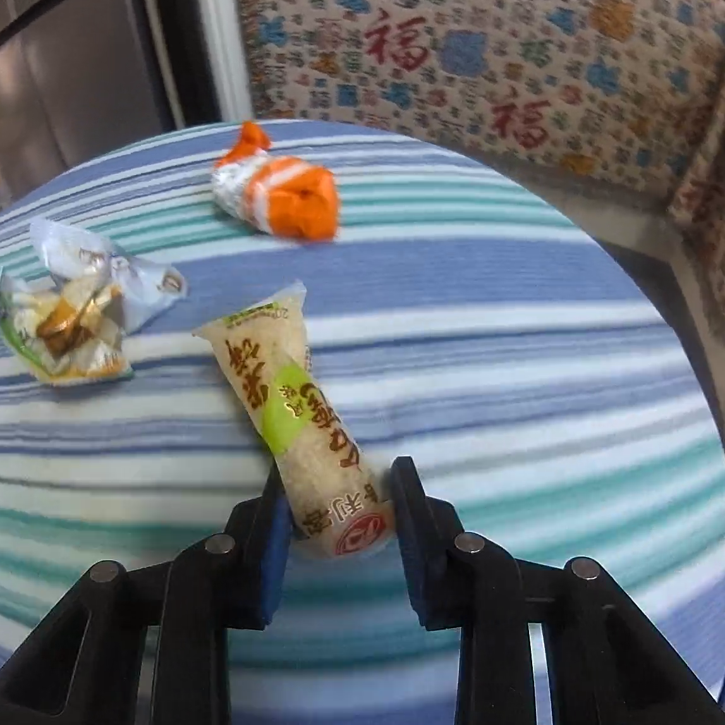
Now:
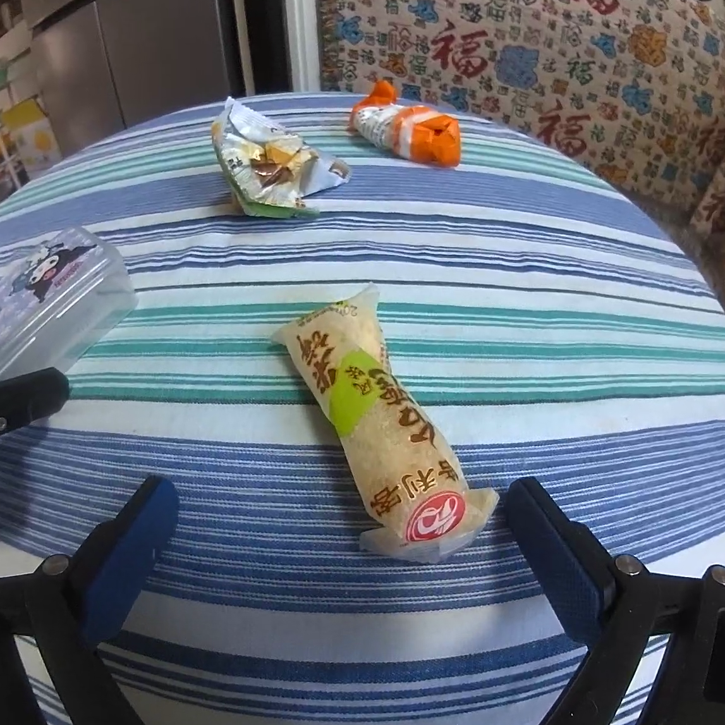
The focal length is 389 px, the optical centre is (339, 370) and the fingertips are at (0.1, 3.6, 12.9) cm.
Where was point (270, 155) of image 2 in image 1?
[60, 314]
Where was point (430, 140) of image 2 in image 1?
[293, 210]
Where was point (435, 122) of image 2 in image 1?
[300, 181]
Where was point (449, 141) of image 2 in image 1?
[318, 207]
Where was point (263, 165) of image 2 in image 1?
[50, 333]
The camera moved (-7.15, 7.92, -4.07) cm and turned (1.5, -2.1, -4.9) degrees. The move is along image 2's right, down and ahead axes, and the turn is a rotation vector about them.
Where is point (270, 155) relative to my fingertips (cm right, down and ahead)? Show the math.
In image 1: (60, 314)
Lens distortion: too large to triangulate
Estimated depth ~ 17.2 cm
Right of the camera ~ -3.5 cm
Down from the camera ~ -10.8 cm
Offset = (right, down, depth) - fingertips = (-3.5, -10.8, 17.2) - (0.1, 3.6, 12.9) = (-3.6, -14.4, 4.3) cm
Between the fingers? no
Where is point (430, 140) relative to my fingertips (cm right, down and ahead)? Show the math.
In image 1: (293, 210)
Lens distortion: too large to triangulate
Estimated depth ~ 22.6 cm
Right of the camera ~ 6.2 cm
Down from the camera ~ -15.6 cm
Offset = (right, down, depth) - fingertips = (6.2, -15.6, 22.6) - (0.1, 3.6, 12.9) = (6.1, -19.2, 9.7) cm
Between the fingers? no
